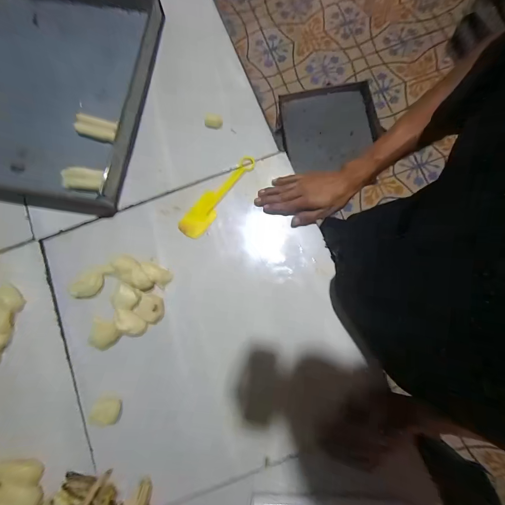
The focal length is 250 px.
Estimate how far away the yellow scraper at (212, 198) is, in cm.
48.0
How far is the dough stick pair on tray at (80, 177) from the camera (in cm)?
47.9
